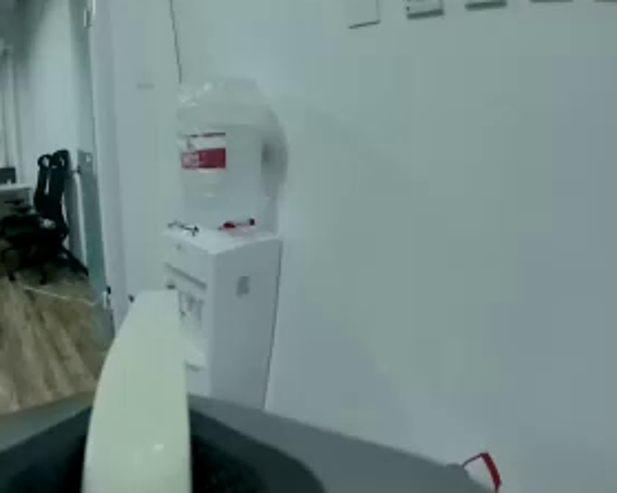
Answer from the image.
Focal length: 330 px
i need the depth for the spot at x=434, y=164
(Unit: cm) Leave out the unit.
78.5
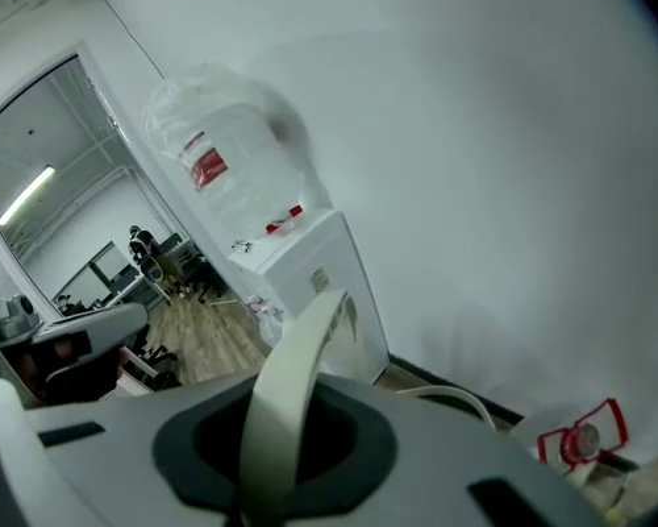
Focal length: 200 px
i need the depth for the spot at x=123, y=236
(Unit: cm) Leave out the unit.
280.3
